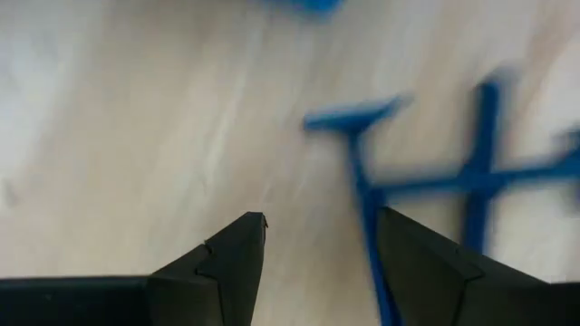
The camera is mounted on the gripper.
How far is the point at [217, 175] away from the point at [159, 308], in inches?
3.5
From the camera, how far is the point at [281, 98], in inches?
5.1
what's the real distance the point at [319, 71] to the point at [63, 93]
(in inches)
4.3
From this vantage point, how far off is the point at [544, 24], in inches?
5.5
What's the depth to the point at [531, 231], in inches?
5.2
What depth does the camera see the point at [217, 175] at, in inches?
4.9
